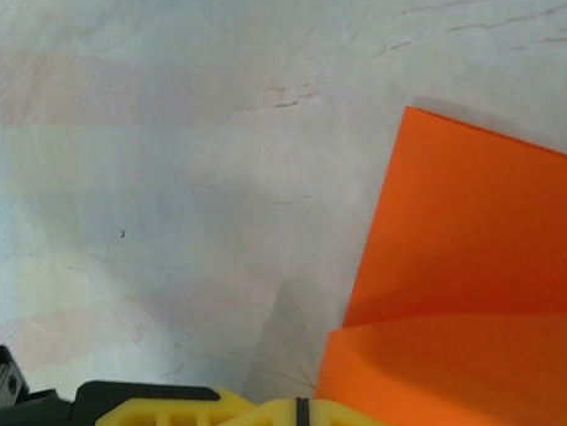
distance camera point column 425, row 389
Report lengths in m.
about 0.106 m
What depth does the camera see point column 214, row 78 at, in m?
about 0.159 m
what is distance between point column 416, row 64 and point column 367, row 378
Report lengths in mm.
about 75 mm
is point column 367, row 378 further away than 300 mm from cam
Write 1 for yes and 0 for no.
0
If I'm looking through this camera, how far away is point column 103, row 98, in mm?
about 220 mm
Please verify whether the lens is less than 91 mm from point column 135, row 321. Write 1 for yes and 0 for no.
0
